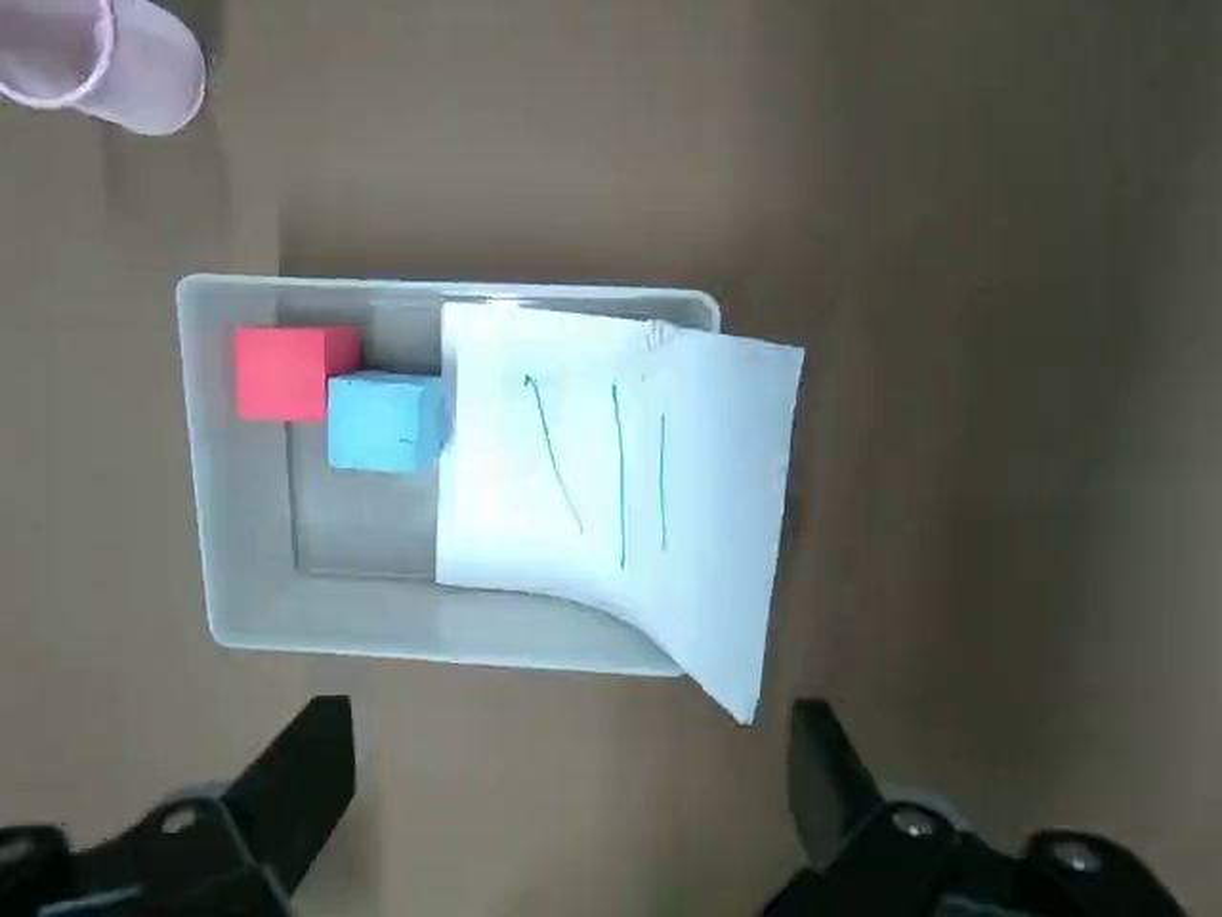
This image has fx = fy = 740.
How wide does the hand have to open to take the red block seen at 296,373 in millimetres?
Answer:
66
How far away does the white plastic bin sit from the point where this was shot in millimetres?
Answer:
497
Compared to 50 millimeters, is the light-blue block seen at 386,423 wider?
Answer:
Yes
